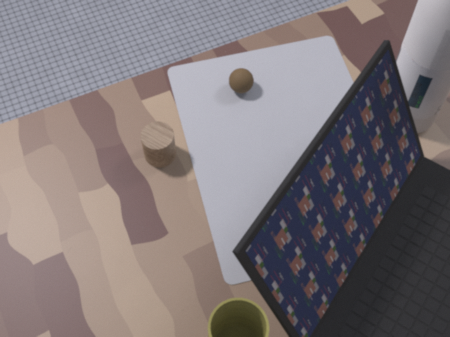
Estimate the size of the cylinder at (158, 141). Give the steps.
True size ≈ 6.7 cm
Edge pixels: (154, 122), (163, 166)
Size in the image = √((163 − 154)² + (166 − 122)²) = 45 px
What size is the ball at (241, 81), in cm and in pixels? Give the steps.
True size ≈ 3.8 cm
Edge pixels: (241, 68), (241, 93)
Size in the image = 93 − 68 = 25 px
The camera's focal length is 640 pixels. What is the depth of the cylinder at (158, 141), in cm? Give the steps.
Distance from the camera = focal length × true size / size in the image = 640 × 6.7 / 45 = 95.3 cm
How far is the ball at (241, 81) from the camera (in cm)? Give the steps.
Distance from the camera = focal length × true size / size in the image = 640 × 3.8 / 25 = 97.3 cm
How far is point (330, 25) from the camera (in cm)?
110.3
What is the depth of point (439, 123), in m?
1.00
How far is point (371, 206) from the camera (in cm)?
86.9
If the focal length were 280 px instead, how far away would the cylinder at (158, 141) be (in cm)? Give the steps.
Distance from the camera = focal length × true size / size in the image = 280 × 6.7 / 45 = 41.7 cm
